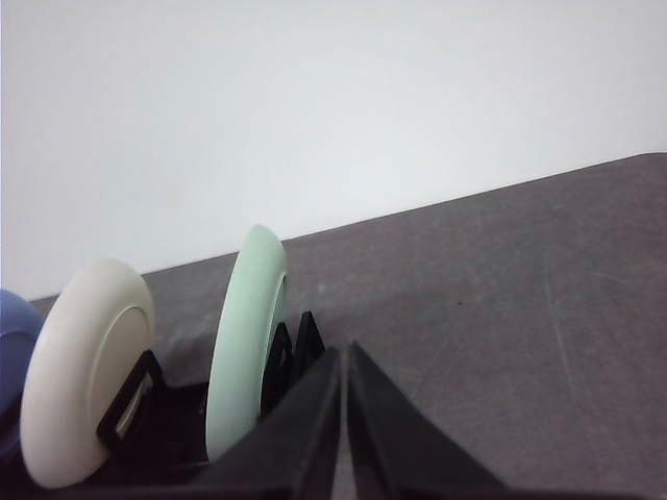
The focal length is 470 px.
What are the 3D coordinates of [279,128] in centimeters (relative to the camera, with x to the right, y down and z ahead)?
(-9.8, -18.8, 73.5)

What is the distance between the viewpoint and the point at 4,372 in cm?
44.2

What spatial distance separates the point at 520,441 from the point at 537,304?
6.79 inches

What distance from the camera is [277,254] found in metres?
0.379

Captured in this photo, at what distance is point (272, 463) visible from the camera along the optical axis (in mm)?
72

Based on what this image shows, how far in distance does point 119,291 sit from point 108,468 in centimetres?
15.4

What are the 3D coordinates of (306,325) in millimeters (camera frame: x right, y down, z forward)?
(-33, 71, 437)

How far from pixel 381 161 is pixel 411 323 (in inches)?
12.74

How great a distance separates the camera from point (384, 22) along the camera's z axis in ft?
2.184

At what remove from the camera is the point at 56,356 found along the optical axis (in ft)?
1.118

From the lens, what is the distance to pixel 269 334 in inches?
13.70

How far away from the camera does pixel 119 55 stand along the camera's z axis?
69.1cm

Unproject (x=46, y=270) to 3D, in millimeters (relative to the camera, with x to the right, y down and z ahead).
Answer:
(-536, 39, 858)

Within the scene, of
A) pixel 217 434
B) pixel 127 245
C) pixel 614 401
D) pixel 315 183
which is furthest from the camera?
pixel 127 245

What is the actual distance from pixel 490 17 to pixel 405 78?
0.138 metres

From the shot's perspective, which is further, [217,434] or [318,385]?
[217,434]

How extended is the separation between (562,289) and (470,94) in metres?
0.344

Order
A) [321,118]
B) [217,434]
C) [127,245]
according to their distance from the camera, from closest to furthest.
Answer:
[217,434], [321,118], [127,245]

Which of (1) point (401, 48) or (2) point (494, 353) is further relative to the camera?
(1) point (401, 48)

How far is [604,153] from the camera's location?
2.437ft

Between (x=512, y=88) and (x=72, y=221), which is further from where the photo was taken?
(x=72, y=221)

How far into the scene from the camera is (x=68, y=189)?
2.586 ft

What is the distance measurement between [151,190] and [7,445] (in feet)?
1.452
